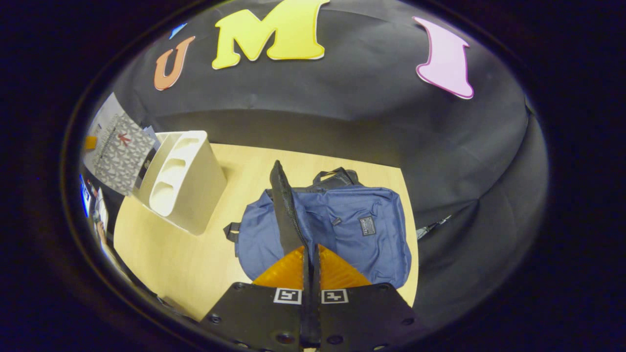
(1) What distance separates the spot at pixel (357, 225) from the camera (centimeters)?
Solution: 32.5 cm
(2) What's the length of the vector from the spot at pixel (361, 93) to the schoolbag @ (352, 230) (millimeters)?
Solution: 374 mm
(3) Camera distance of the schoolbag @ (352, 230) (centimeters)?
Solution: 32.0 cm
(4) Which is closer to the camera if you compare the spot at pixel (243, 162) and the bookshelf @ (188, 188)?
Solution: the bookshelf @ (188, 188)
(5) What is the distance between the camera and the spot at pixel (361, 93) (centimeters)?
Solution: 32.2 cm
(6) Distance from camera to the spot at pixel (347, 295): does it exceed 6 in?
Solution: no
